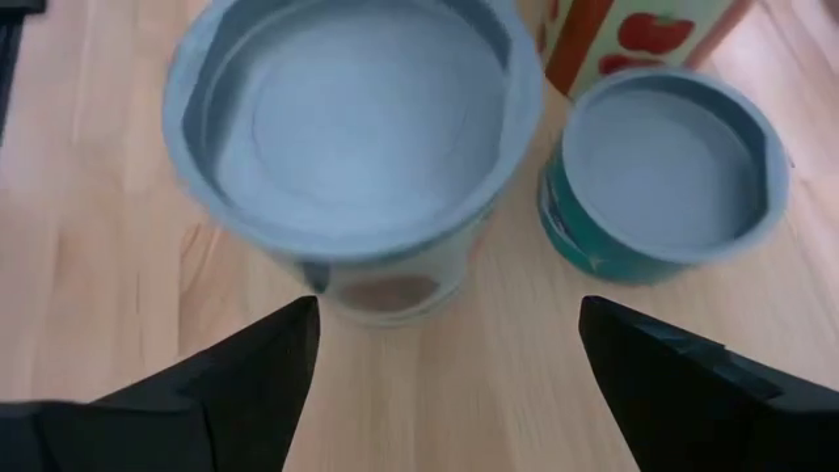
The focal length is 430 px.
(1) From this camera angle, which side of the large blue-grey-topped can at (354, 125) should you avoid searching to find the teal-sided can at (662, 177): left or right?
Solution: left
(2) If the teal-sided can at (662, 177) were nudged toward the picture's centre line, which way would it travel, left or right?
Solution: left
(3) In the OpenGL convention, where the camera looks down the negative z axis, which object has the more negative z value, the large blue-grey-topped can at (354, 125) or the teal-sided can at (662, 177)?
Solution: the teal-sided can
